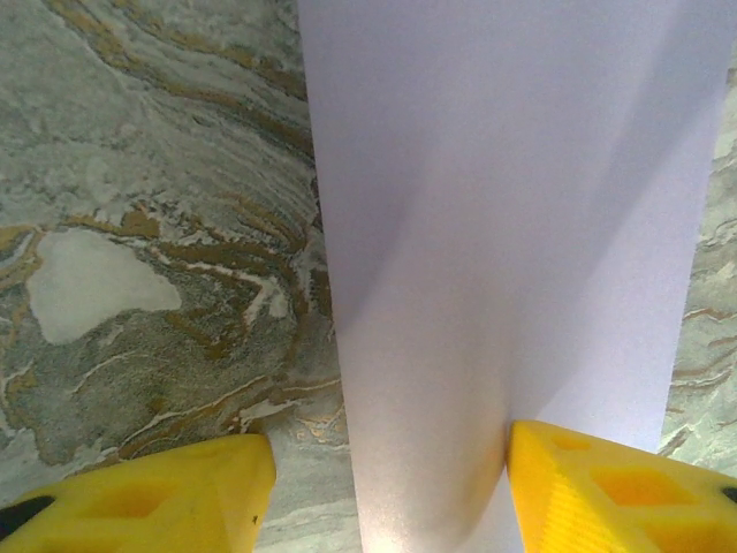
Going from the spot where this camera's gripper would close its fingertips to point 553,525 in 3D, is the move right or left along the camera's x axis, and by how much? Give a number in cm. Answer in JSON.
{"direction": "right", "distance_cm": 2.7}

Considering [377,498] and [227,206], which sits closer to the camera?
[227,206]

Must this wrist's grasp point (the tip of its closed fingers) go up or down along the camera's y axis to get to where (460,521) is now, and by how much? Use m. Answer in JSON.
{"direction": "down", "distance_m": 0.025}

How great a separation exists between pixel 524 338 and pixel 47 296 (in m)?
0.088

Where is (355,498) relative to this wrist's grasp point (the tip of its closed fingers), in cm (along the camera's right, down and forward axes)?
(-0.6, 1.5, 0.9)

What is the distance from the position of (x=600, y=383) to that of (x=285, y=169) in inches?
3.50

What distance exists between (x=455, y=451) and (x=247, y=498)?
0.046 m

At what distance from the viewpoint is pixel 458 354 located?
93mm

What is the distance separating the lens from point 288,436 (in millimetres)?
91

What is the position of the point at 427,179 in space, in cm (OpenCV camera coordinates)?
(1.0, -1.7, 8.0)

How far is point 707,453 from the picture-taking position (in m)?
0.137

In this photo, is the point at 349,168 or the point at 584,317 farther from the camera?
the point at 584,317

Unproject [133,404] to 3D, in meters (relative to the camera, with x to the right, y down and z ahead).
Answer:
(-0.043, 0.023, 0.080)

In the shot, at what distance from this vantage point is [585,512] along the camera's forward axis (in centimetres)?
6.0

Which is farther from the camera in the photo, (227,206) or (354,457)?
(354,457)

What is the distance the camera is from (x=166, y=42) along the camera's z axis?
0.064 metres

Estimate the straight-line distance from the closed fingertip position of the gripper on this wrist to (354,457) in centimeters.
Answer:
0.9

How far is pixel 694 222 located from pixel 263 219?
9.7 cm

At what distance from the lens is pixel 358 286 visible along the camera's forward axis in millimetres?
84

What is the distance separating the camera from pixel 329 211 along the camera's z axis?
7.9 cm

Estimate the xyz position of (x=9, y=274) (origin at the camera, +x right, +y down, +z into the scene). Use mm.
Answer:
(-55, 0, 68)

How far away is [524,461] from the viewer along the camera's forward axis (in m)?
0.084

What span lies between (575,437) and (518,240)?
0.124 feet

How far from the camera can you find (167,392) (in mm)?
81

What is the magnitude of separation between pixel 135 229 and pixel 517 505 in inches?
3.39
